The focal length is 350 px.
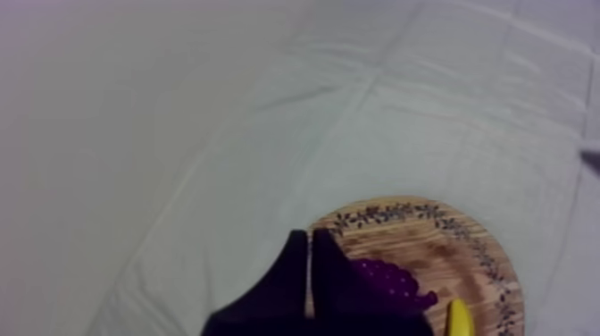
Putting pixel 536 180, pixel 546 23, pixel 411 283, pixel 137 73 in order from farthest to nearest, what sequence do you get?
pixel 546 23
pixel 137 73
pixel 536 180
pixel 411 283

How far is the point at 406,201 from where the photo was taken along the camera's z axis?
0.419m

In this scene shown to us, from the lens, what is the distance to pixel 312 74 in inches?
22.87

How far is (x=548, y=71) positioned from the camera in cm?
44.2

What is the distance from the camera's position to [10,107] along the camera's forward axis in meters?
0.293

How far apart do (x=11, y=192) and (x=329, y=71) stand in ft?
1.715

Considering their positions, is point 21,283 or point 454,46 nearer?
point 21,283

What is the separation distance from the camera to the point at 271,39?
0.607 m

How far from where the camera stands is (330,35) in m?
0.613

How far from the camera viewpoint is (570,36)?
1.489 feet

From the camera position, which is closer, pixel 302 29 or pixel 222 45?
pixel 222 45

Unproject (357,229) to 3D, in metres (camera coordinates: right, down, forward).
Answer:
(0.073, 0.074, 0.429)

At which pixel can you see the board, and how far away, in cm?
(420, 239), 40.0 cm

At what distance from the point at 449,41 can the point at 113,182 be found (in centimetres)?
59.0

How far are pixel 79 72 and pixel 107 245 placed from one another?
0.276 meters

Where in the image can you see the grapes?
[389, 282]

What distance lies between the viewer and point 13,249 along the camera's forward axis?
1.127 feet

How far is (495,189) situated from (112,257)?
0.586 meters

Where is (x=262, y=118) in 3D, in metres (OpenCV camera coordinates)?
(-0.061, -0.087, 0.571)
